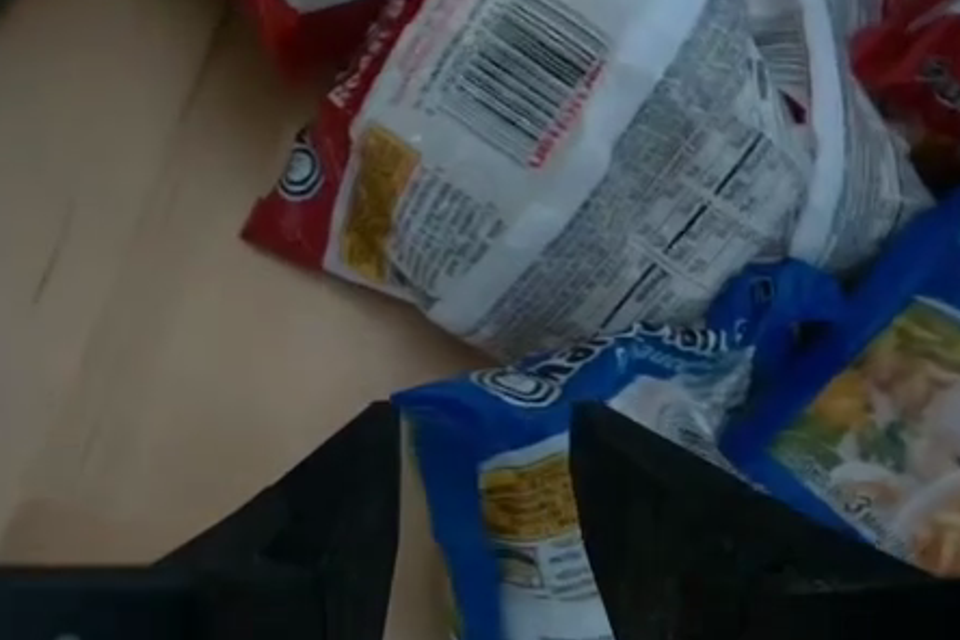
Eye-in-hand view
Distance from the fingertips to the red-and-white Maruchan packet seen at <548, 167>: 2.2 inches.
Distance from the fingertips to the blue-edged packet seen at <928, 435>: 4.4 inches.
